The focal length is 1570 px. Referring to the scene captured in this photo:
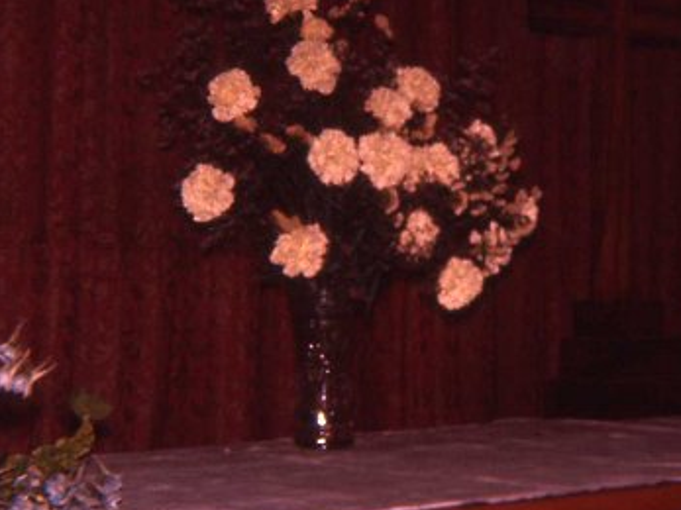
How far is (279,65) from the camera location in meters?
2.65

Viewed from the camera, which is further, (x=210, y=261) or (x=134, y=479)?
(x=210, y=261)

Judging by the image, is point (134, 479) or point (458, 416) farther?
point (458, 416)

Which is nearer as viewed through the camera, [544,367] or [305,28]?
[305,28]

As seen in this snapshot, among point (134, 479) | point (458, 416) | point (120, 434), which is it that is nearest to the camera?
point (134, 479)

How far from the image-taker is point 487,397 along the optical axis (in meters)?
3.13

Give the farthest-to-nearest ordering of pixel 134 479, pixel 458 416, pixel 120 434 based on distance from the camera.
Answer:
1. pixel 458 416
2. pixel 120 434
3. pixel 134 479

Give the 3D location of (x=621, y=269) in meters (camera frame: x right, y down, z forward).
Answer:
(0.56, 0.03, 3.11)

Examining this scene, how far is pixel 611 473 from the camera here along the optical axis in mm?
2185

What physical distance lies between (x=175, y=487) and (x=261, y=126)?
2.20ft

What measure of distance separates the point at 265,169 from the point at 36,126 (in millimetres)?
374

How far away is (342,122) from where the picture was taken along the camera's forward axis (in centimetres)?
249

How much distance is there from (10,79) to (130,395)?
0.55 m

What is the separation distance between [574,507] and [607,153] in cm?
134

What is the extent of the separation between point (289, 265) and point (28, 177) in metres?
0.46

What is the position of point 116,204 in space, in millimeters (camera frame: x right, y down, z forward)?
(-368, -82, 2620)

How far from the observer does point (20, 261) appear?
2.51m

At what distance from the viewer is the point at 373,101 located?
244 cm

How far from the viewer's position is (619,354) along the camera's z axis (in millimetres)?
3019

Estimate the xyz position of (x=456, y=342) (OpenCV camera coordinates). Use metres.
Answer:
(0.23, 0.17, 3.10)

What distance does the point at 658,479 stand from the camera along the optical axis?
83.8 inches

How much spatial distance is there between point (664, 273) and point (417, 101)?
1212mm

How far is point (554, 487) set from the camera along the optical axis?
203 centimetres
